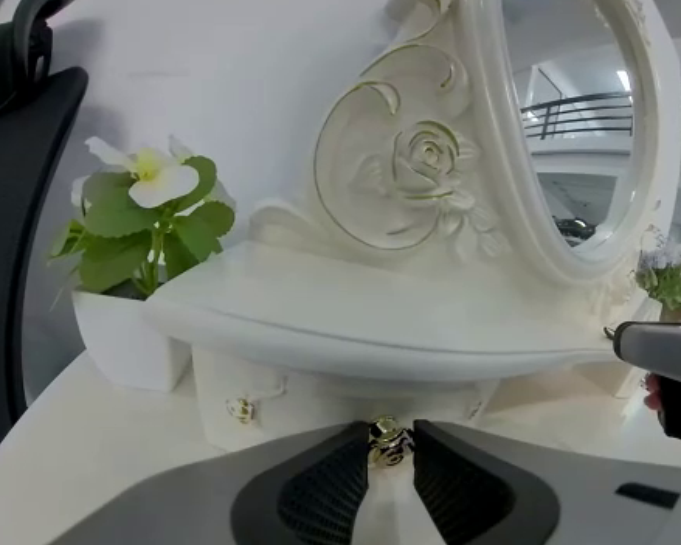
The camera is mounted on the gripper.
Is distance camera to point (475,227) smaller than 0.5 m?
yes
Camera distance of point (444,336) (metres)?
0.086 m
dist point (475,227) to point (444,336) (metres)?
0.167 m
